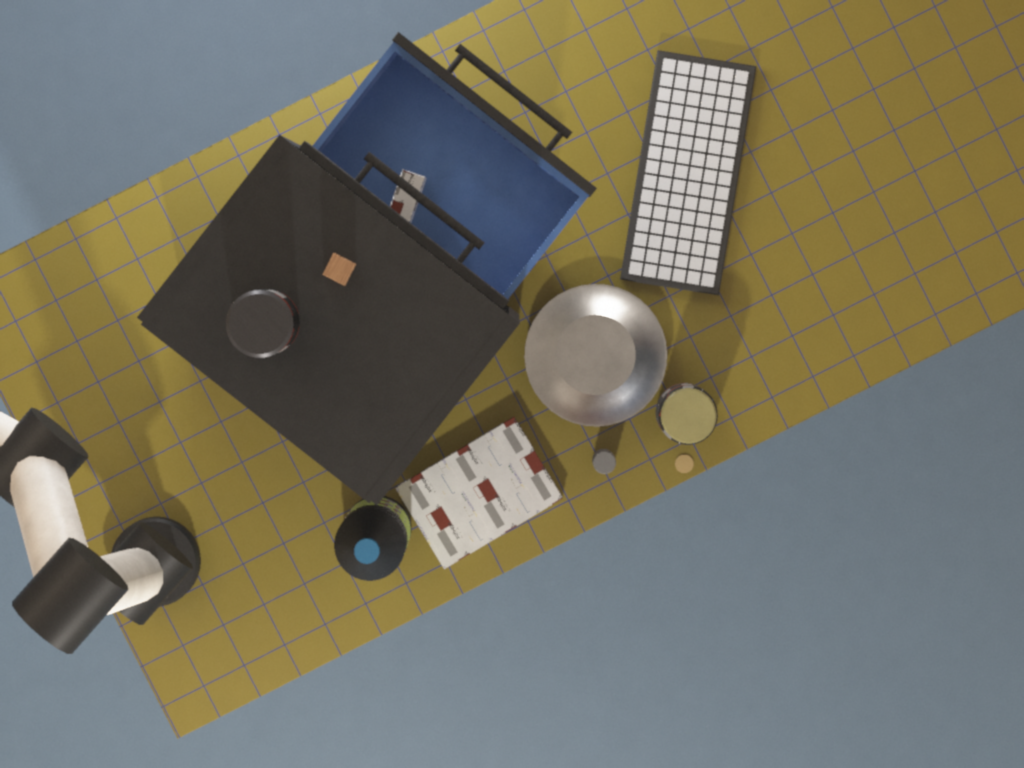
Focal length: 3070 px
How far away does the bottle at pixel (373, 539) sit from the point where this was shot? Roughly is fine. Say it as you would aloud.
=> three hundred seventy-two centimetres
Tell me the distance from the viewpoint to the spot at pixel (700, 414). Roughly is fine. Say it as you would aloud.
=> three hundred ninety-one centimetres
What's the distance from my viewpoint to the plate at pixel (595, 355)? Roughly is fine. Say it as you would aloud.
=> four hundred centimetres
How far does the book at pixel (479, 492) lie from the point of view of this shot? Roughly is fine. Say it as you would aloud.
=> three hundred ninety-nine centimetres
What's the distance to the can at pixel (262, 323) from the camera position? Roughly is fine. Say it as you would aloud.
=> three hundred thirty-six centimetres
